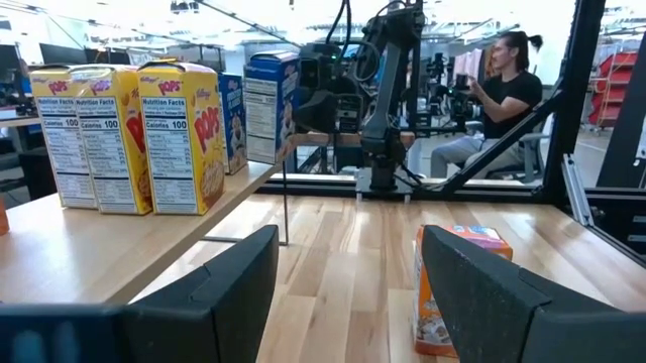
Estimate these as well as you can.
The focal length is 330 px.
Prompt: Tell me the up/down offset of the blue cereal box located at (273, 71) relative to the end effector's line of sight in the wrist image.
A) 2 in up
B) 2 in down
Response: A)

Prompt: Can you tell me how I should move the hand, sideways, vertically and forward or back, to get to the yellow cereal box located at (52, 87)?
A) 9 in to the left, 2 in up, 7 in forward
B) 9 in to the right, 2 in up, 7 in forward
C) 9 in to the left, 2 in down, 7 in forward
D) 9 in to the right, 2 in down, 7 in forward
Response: A)

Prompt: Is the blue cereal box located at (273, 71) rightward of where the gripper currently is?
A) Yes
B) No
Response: B)

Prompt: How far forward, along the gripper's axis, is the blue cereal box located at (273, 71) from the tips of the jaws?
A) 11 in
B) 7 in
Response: A)

